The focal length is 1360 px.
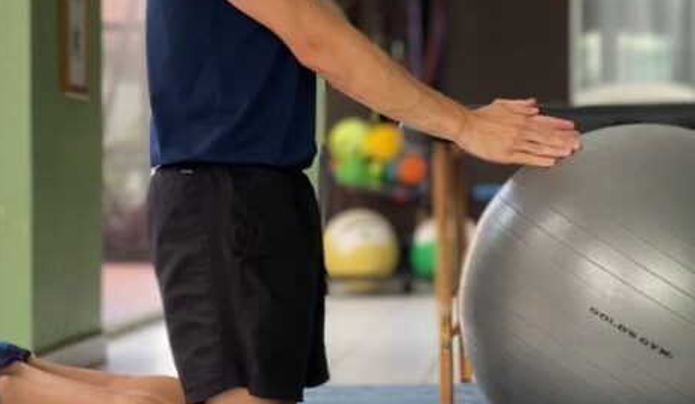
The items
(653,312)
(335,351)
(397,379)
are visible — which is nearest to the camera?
(653,312)

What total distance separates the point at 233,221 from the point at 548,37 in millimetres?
6009

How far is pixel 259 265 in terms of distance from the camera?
2332mm

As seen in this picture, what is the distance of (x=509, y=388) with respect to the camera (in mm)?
2211

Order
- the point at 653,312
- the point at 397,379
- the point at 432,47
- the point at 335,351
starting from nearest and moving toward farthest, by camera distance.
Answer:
the point at 653,312 → the point at 397,379 → the point at 335,351 → the point at 432,47

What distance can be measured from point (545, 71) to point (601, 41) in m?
0.41

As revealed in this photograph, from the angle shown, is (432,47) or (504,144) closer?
(504,144)

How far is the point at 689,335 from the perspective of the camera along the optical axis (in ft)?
6.76

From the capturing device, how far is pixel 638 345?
2072 millimetres

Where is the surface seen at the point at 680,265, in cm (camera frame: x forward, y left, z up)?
(207, -52, -10)

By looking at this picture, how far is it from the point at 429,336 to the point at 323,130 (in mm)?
2730

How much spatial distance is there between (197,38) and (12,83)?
1.82 m

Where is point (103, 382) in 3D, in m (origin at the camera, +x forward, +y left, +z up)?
(2.50, 0.43, -0.32)

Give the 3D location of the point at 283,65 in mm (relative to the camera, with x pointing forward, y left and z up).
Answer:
(2345, 108, 235)

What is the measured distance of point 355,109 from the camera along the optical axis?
801 cm

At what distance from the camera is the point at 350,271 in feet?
23.8

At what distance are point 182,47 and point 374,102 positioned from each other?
351 millimetres

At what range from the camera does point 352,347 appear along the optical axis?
196 inches

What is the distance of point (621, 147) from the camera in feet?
7.31

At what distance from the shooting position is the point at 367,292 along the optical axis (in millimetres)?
7363

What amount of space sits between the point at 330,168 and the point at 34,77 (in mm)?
3848

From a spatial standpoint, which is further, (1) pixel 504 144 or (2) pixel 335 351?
(2) pixel 335 351

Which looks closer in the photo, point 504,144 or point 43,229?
point 504,144
